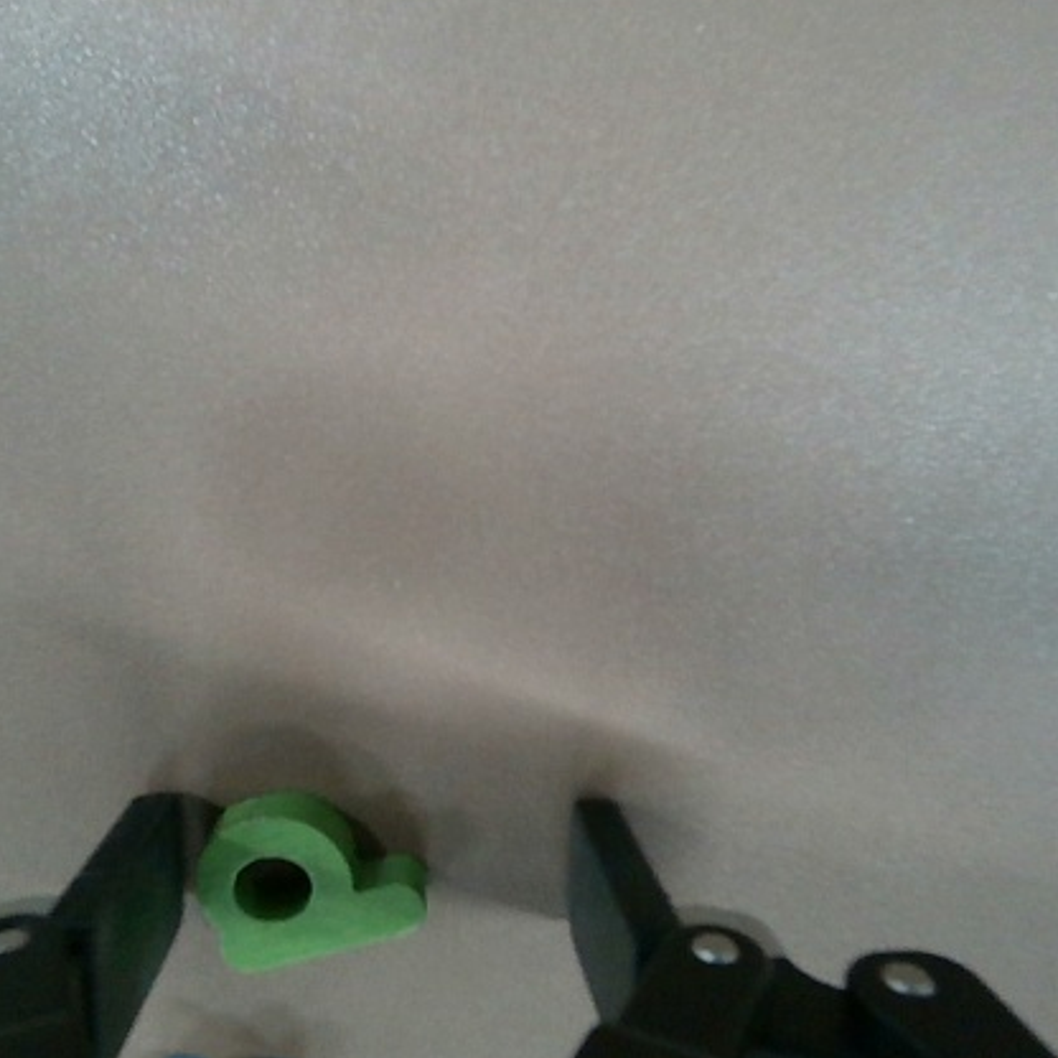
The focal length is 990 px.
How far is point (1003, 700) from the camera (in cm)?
14.2
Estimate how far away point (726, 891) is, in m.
0.150
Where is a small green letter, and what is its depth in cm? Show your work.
Pixel: (288, 886)
Edges: (288, 792), (329, 952)
Size in the image = sqrt((329 - 288)^2 + (952 - 792)^2) = 165 px
Actual size: about 2.5 cm
Depth = focal length * actual size / size in the image = 990 * 2.5 / 165 = 15.0 cm
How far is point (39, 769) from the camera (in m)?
0.152
